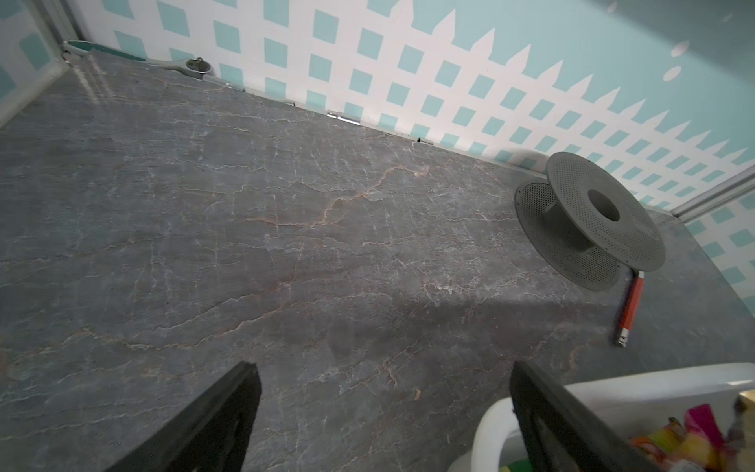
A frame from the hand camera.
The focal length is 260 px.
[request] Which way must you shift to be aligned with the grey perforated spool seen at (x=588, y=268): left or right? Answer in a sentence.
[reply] The side of the gripper that the grey perforated spool seen at (x=588, y=268) is on is the right.
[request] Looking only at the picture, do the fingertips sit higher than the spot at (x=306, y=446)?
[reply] Yes.
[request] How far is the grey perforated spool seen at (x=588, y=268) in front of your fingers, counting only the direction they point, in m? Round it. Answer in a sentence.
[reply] Measured along the approach axis, the fingertips are short of the grey perforated spool seen at (x=588, y=268) by 0.27 m.
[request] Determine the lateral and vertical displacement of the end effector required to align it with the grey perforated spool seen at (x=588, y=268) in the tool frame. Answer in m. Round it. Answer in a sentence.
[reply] The gripper should go 0.32 m to the right and 0.14 m down.
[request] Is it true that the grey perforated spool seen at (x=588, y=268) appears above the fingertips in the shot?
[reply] Yes.
